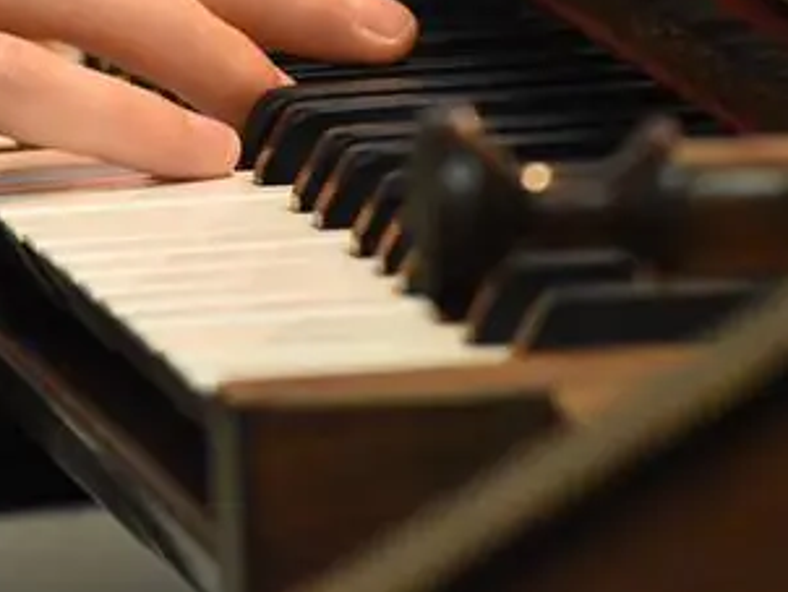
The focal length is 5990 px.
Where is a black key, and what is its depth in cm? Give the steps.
Pixel: (632, 314)
Opposite edges: (517, 327), (765, 296)
Apparent size = √((765 - 517)² + (327 - 296)²) = 250 px
Actual size ≈ 4.3 cm
Distance = focal length × actual size / apparent size = 5990 × 4.3 / 250 = 103.0 cm
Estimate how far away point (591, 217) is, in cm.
102.4
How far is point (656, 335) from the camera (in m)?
1.026
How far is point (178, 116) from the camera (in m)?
1.207
